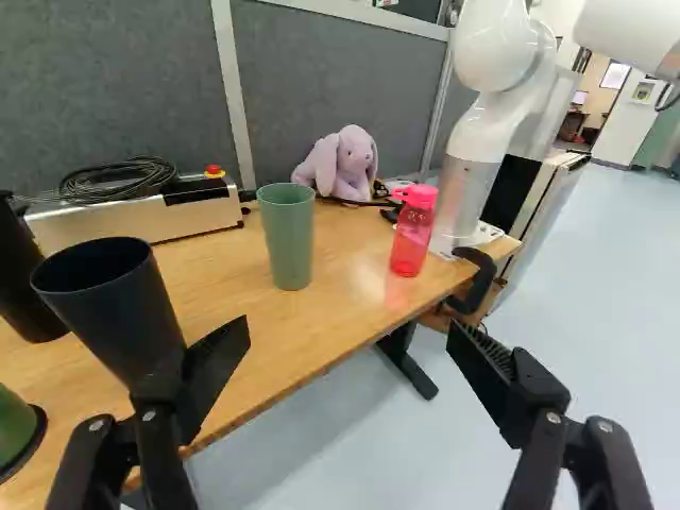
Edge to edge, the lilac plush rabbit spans 21.4 cm.
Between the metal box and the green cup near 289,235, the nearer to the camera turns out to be the green cup.
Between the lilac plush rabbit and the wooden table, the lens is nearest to the wooden table.
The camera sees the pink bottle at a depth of 45.3 cm.
